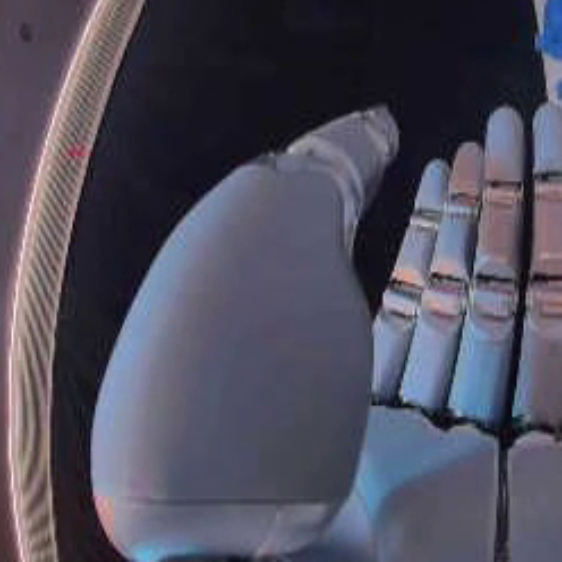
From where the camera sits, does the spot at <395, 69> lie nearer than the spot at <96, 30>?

yep

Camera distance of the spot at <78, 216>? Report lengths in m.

Seen from the camera, the spot at <78, 216> lies at a depth of 1.209 metres.

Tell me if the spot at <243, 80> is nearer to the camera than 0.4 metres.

nope

